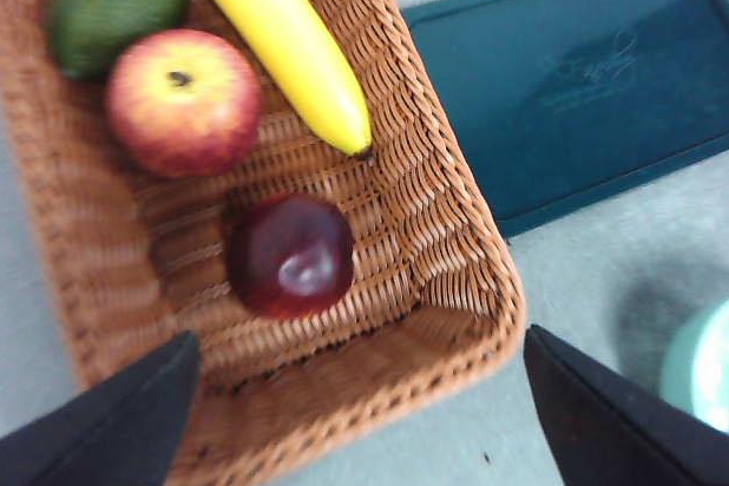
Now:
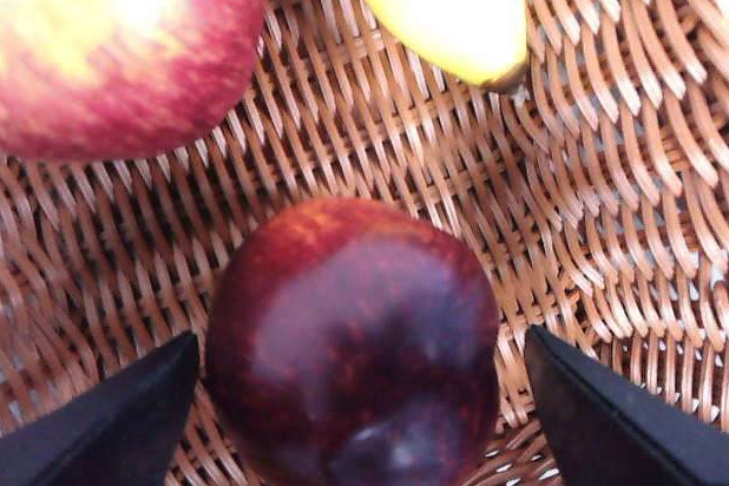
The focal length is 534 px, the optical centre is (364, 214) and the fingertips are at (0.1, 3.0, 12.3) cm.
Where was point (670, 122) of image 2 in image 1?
[425, 168]
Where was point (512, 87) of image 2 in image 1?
[367, 157]
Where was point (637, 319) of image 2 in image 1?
[432, 268]
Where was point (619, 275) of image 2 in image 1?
[423, 247]
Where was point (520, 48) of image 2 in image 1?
[368, 139]
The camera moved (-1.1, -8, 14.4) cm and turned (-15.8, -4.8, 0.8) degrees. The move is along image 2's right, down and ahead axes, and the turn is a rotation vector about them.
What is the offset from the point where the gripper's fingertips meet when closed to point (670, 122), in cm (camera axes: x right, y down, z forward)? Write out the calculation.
Match in image 1: (425, 168)
Lens distortion: small
Corrected for the turn = (425, 168) rotated by (15.8, 4.8, -0.8) degrees = (475, 9)
Disparity in x = 475 − 670 = -195 px
Pixels from centre = 475 − 364 = 111 px
Depth = (focal length × move right − pixels from centre × move ahead) / disparity = (534 × (-1.1) − 111 × 14.4) / (-195) = (-587.4 − 1598.4) / (-195) = -2185.8 / (-195) = 11.2 cm
Right of the camera = (x − centre x) × depth / focal length = (670 − 364) × 11.2 / 534 = 6.4 cm
Down from the camera = (y − centre y) × depth / focal length = (122 − 214) × 11.2 / 534 = -1.9 cm
From the fingertips = (right, down, depth) − fingertips = (6.4, -1.9, 11.2) − (0.1, 3.0, 12.3) = (6.3, -4.9, -1.1) cm
Between the fingers? no
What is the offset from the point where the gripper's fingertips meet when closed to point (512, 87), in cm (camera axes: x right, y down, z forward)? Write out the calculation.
Match in image 1: (367, 157)
Lens distortion: small
Corrected for the turn = (367, 157) rotated by (15.8, 4.8, -0.8) degrees = (412, -2)
Disparity in x = 412 − 512 = -100 px
Pixels from centre = 412 − 364 = 48 px
Depth = (focal length × move right − pixels from centre × move ahead) / disparity = (534 × (-1.1) − 48 × 14.4) / (-100) = (-587.4 − 691.2) / (-100) = -1278.6 / (-100) = 12.8 cm
Right of the camera = (x − centre x) × depth / focal length = (512 − 364) × 12.8 / 534 = 3.5 cm
Down from the camera = (y − centre y) × depth / focal length = (87 − 214) × 12.8 / 534 = -3.0 cm
From the fingertips = (right, down, depth) − fingertips = (3.5, -3.0, 12.8) − (0.1, 3.0, 12.3) = (3.4, -6.0, 0.5) cm
Between the fingers? no
